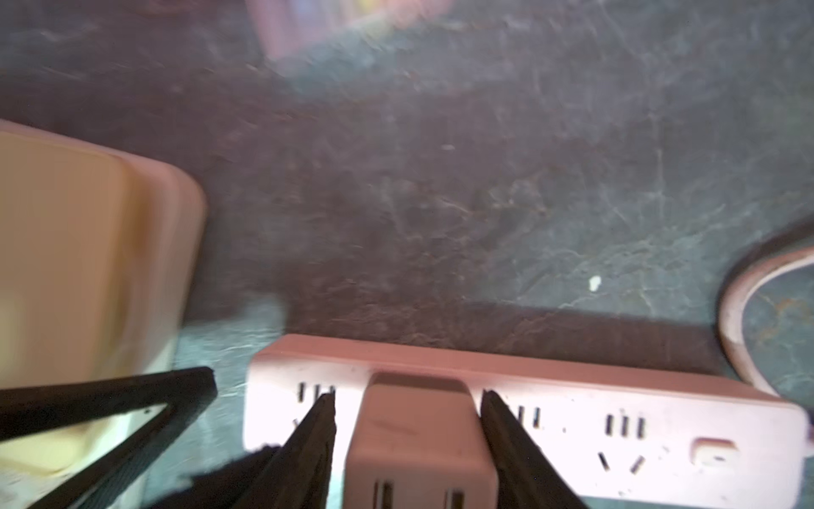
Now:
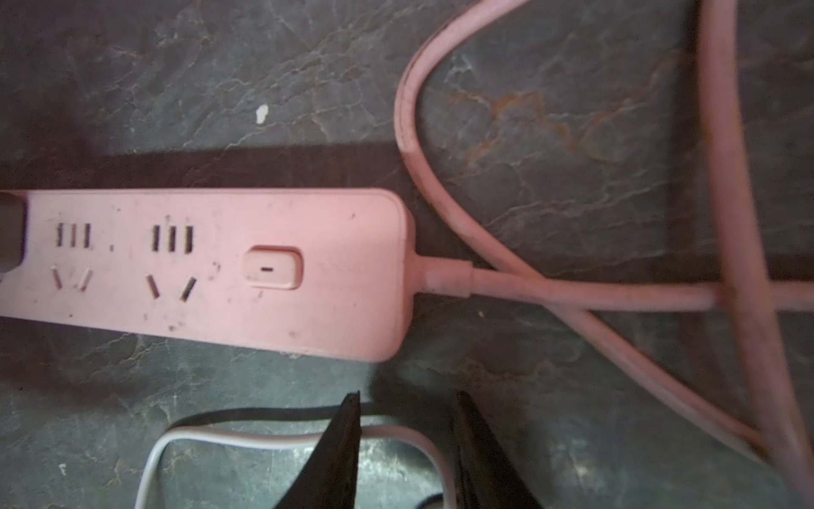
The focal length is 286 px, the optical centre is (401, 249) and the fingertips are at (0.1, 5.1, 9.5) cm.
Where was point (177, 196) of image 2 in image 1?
[630, 394]
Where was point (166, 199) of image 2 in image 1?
[620, 395]
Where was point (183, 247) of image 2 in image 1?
[635, 433]
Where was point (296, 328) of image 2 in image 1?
[726, 493]
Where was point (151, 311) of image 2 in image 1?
[602, 480]
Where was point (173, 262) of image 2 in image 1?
[625, 444]
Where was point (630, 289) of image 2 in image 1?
out of view
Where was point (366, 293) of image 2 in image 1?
[780, 471]
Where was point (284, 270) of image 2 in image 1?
[733, 460]
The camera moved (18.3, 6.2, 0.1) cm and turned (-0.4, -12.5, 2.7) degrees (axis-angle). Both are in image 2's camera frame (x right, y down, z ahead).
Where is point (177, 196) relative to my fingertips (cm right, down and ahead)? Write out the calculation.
Same point in image 1: (630, 394)
Lens distortion: small
With the camera's turn undone = (630, 394) rotated by (0.4, 12.5, -2.7) degrees = (764, 412)
Parallax in x = 764 − 177 = 587 px
Pixels from centre = 764 − 401 = 363 px
Depth = (focal length × move right − pixels from centre × move ahead) ÷ parallax = (286 × 18.3 − 363 × 0.1) ÷ 587 = (5233.8 − 36.3) ÷ 587 = 5197.5 ÷ 587 = 8.9 cm
Right of the camera ≈ -7.0 cm
Down from the camera ≈ -1.5 cm
Offset = (right, down, depth) − fingertips = (-7.0, -1.5, 8.9) − (0.1, 5.1, 9.5) = (-7.1, -6.6, -0.6) cm
Would the fingertips close on that exact spot? no
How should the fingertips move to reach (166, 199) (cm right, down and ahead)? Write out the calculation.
Same point in image 1: (620, 395)
Lens distortion: small
With the camera's turn undone = (620, 395) rotated by (0.4, 12.5, -2.7) degrees = (749, 412)
Parallax in x = 749 − 166 = 583 px
Pixels from centre = 749 − 401 = 348 px
Depth = (focal length × move right − pixels from centre × move ahead) ÷ parallax = (286 × 18.3 − 348 × 0.1) ÷ 583 = (5233.8 − 34.8) ÷ 583 = 5199 ÷ 583 = 8.9 cm
Right of the camera = (x − centre x) × depth ÷ focal length = (166 − 401) × 8.9 ÷ 286 = -7.3 cm
Down from the camera = (y − centre y) × depth ÷ focal length = (199 − 249) × 8.9 ÷ 286 = -1.6 cm
Offset = (right, down, depth) − fingertips = (-7.3, -1.6, 8.9) − (0.1, 5.1, 9.5) = (-7.4, -6.7, -0.6) cm
Would the fingertips close on that exact spot? no
